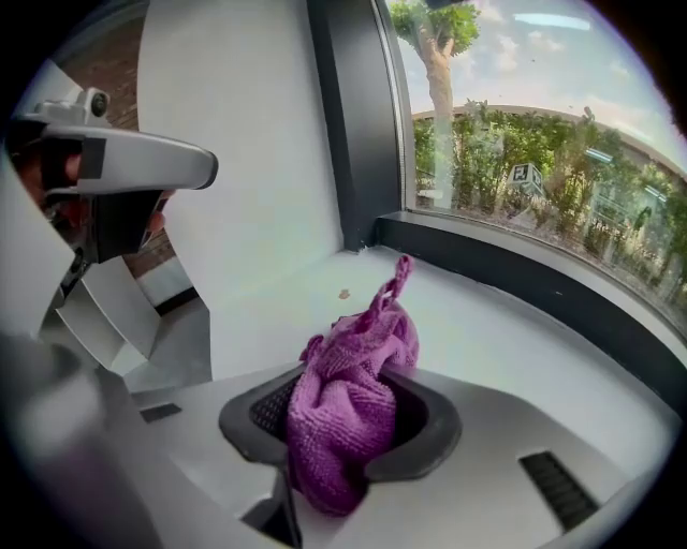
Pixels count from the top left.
Q: Does the camera see the point at [352, 307] at a greater distance than the point at [404, 175]?
A: no
Q: Give the depth of the point at [253, 357] relative to the camera. Round it.
A: Estimated at 0.14 m.
Q: Which is at a greater distance from the camera, the point at [272, 377] or the point at [220, 290]?
A: The point at [220, 290] is more distant.
Q: Depth to the point at [267, 247], please. Round it.
A: The depth is 0.22 m.
Q: If I'm looking through this camera, how far away is the point at [353, 295]? Round it.
A: Somewhere near 0.19 m.
